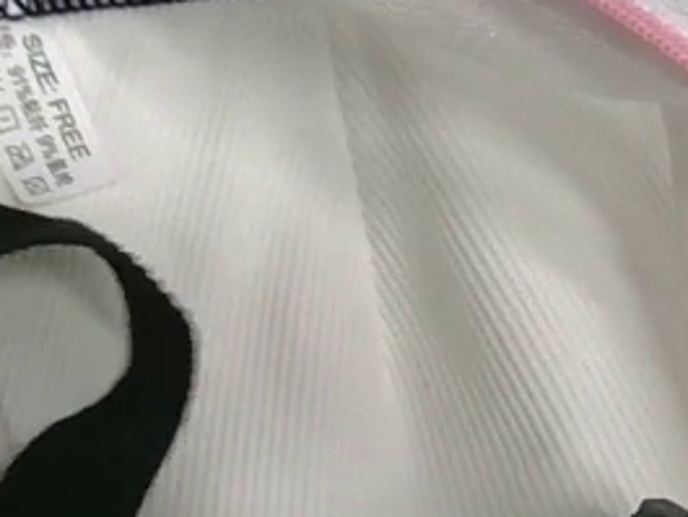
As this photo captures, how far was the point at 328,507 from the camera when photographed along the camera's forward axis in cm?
15.1

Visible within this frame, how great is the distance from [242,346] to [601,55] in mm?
62

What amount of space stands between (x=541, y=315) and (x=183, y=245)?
0.051 m

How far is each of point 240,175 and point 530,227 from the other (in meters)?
0.042

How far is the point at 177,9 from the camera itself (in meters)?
0.166

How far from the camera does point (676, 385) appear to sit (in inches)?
6.12

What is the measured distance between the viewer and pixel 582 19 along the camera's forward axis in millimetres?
150

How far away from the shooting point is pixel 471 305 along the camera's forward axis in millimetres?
157

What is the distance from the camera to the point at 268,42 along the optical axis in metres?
0.167

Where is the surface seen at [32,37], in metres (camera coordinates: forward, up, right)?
(0.161, 0.030, -0.043)

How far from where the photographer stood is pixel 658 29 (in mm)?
147

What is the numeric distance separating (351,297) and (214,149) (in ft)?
0.095

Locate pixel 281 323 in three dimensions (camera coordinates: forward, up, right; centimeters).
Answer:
(15.8, -0.9, -0.9)

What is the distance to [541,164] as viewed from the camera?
0.522 feet

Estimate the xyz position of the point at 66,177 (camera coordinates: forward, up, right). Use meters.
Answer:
(0.158, 0.011, -0.038)

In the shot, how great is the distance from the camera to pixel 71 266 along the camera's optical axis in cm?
15.4

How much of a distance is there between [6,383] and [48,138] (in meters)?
0.034

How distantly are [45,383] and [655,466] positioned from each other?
0.084m
